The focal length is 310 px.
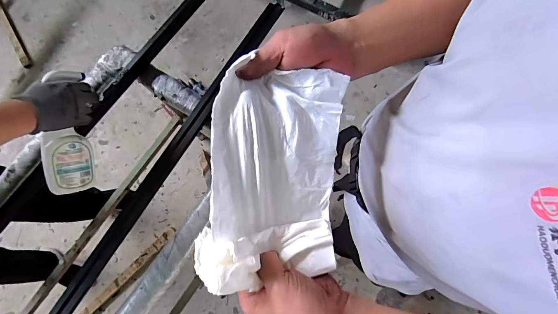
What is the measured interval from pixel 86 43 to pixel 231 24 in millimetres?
815

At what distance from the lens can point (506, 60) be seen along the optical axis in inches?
9.29

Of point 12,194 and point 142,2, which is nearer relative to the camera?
point 12,194

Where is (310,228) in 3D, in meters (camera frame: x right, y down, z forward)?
(0.037, 0.082, 0.355)

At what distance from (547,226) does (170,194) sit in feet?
4.984

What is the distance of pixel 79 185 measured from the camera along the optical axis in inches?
26.88

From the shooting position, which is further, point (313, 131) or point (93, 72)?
point (93, 72)

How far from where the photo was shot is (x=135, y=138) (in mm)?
1654

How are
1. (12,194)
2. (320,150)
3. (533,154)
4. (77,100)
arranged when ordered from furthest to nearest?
(12,194), (77,100), (320,150), (533,154)

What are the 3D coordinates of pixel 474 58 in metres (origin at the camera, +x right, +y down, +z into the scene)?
(0.166, -0.084, 0.263)

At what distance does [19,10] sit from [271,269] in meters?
2.471

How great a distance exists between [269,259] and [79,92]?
57.0 centimetres

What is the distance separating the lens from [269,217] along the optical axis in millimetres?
349

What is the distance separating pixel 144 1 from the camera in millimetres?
1767

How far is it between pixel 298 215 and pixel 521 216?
208mm

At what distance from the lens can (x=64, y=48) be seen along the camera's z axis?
1.769 metres

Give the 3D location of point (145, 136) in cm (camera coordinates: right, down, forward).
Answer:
(-72.0, -11.2, 165.8)

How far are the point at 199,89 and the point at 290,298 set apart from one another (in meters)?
1.470

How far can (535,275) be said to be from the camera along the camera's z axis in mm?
221

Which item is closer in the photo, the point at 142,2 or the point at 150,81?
the point at 150,81

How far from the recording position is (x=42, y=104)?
23.22 inches

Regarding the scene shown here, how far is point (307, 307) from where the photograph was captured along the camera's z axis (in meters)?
0.292

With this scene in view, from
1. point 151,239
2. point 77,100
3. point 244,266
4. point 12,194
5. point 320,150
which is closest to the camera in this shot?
point 244,266
